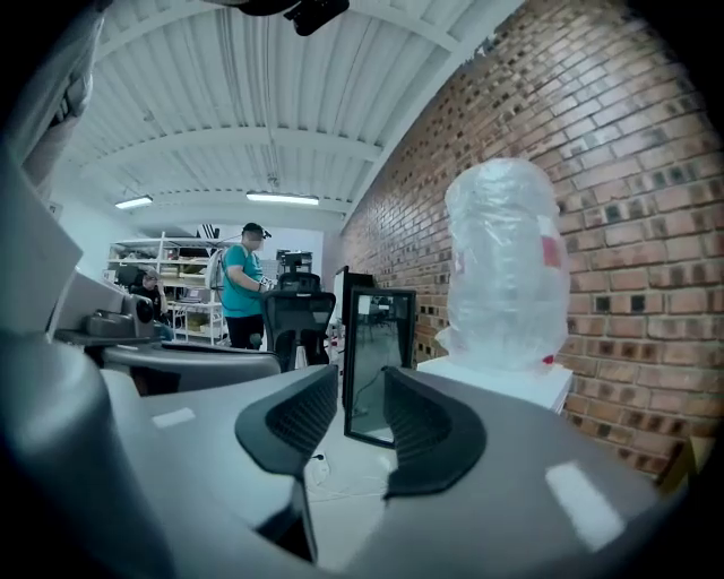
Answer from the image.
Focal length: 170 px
farther from camera: the wrapped bottle at pixel <506, 266> or the spot at <272, 212>? -> That's the spot at <272, 212>.
farther from camera: the spot at <375, 250> or the spot at <377, 363>? -> That's the spot at <375, 250>.
farther from camera: the spot at <431, 161> or the spot at <337, 286>? -> That's the spot at <337, 286>.
